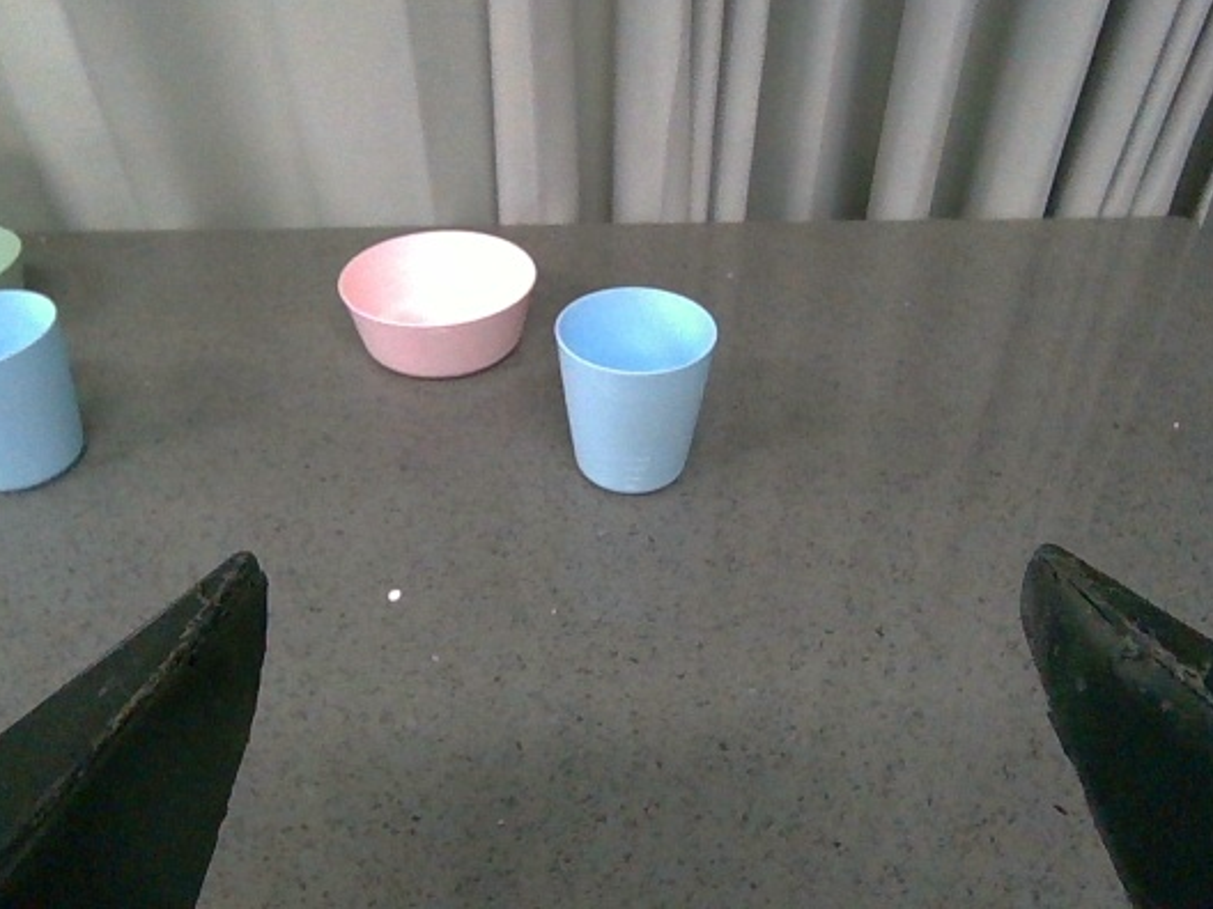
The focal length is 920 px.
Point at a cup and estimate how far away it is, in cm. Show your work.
Position in the image: (635, 345)
Edge pixels: (636, 288), (636, 492)
Size in the image = 492 - 288 = 204 px
Real size ≈ 10.3 cm
Distance from the camera = focal length * real size / size in the image = 920 * 10.3 / 204 = 46.5 cm
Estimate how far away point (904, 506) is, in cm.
45.2
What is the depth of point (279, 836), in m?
0.312
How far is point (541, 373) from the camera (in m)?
0.552
